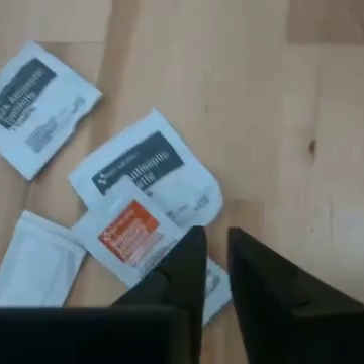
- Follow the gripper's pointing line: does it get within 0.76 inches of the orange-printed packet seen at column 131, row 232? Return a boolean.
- false
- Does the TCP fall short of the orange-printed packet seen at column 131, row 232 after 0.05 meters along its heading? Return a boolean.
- false
